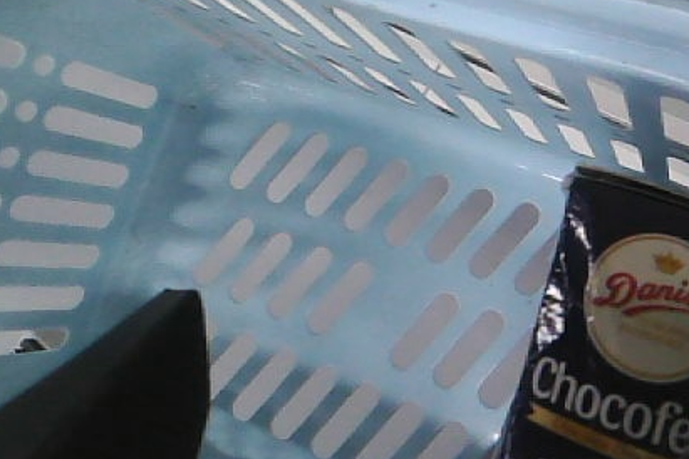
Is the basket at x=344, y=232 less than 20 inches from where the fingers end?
Yes.
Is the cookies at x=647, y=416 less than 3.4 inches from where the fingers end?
Yes.
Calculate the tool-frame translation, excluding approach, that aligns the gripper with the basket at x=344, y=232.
Left 1.9 inches; down 3.7 inches.
